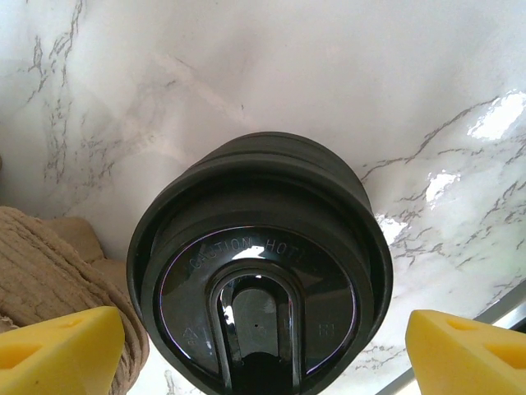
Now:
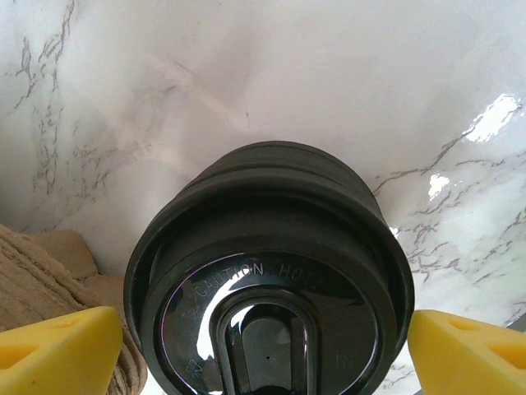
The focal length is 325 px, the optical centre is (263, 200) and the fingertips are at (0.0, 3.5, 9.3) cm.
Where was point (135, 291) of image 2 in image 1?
[136, 266]
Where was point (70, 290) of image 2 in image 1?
[78, 268]
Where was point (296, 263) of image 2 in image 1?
[281, 238]
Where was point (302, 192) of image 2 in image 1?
[287, 175]
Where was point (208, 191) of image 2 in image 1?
[204, 173]
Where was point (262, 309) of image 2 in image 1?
[250, 280]
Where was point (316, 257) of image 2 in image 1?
[299, 233]
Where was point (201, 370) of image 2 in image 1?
[197, 338]
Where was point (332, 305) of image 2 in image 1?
[314, 278]
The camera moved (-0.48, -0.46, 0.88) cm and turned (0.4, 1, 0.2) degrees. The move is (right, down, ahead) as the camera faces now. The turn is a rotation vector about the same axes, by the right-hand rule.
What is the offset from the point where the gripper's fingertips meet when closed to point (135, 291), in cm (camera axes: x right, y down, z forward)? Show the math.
Match in image 1: (136, 266)
Lens distortion: small
With the camera's turn undone = (136, 266) rotated by (-0.4, -1, -0.2) degrees = (129, 269)
Disparity in y = 269 - 291 = -22 px
Pixels from centre = 269 - 200 = 69 px
Depth = (focal length * move down - pixels from centre * move ahead) / disparity = (325 * (-0.46) - 69 * 0.88) / (-22) = (-149.5 - 60.72) / (-22) = -210.22 / (-22) = 9.6 cm
Right of the camera = (x - centre x) * depth / focal length = (135 - 263) * 9.6 / 325 = -3.8 cm
Down from the camera = (y - centre y) * depth / focal length = (291 - 200) * 9.6 / 325 = 2.7 cm
From the fingertips = (right, down, depth) - fingertips = (-3.8, 2.7, 9.6) - (0.0, 3.5, 9.3) = (-3.8, -0.8, 0.3) cm
Between the fingers? maybe
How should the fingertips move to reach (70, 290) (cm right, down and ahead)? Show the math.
Match in image 1: (78, 268)
Lens distortion: small
With the camera's turn undone = (78, 268) rotated by (-0.4, -1, -0.2) degrees = (70, 272)
Disparity in y = 272 - 290 = -18 px
Pixels from centre = 272 - 200 = 72 px
Depth = (focal length * move down - pixels from centre * move ahead) / disparity = (325 * (-0.46) - 72 * 0.88) / (-18) = (-149.5 - 63.36) / (-18) = -212.86 / (-18) = 11.8 cm
Right of the camera = (x - centre x) * depth / focal length = (70 - 263) * 11.8 / 325 = -7.0 cm
Down from the camera = (y - centre y) * depth / focal length = (290 - 200) * 11.8 / 325 = 3.3 cm
From the fingertips = (right, down, depth) - fingertips = (-7.0, 3.3, 11.8) - (0.0, 3.5, 9.3) = (-7.0, -0.2, 2.5) cm
Between the fingers? no
